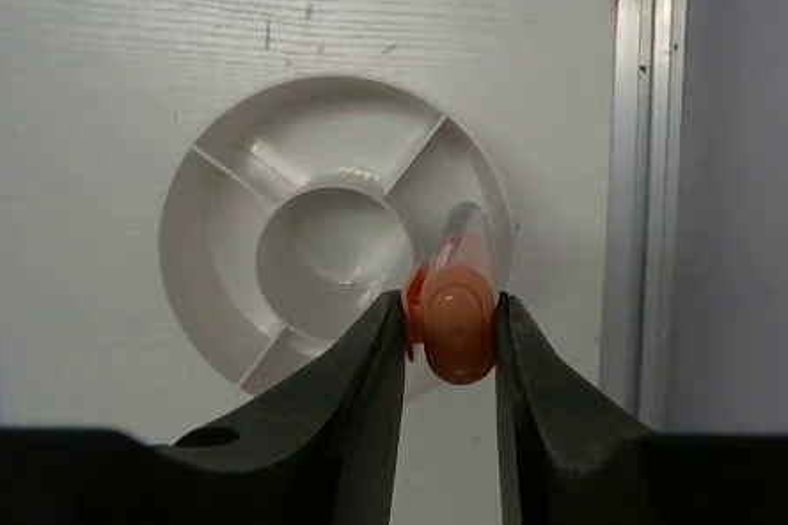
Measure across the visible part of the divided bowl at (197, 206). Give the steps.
True size ≈ 14.1 cm
Opposite edges: (164, 286), (472, 144)
Apparent size = √((472 - 164)² + (286 - 144)²) = 339 px
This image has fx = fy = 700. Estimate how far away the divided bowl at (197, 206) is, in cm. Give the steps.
Depth = focal length · true size / apparent size = 700 · 14.1 / 339 = 29.1 cm
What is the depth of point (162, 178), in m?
0.368
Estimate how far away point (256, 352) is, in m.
0.329
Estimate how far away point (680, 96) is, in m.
0.411
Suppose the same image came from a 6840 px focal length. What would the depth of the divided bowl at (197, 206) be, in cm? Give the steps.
Depth = focal length · true size / apparent size = 6840 · 14.1 / 339 = 284.5 cm
